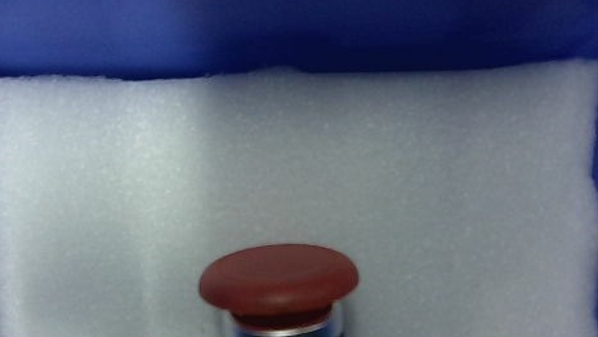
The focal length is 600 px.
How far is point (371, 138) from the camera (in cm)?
16.5
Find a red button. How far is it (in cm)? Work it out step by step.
Position in the image: (276, 279)
Endpoints: (200, 291), (357, 271)
Apparent span = √((357 - 200)² + (291 - 271)²) = 158 px
Actual span ≈ 4.1 cm
Depth = focal length × actual span / apparent span = 600 × 4.1 / 158 = 15.6 cm
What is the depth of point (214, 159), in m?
0.17
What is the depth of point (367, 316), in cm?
17.0
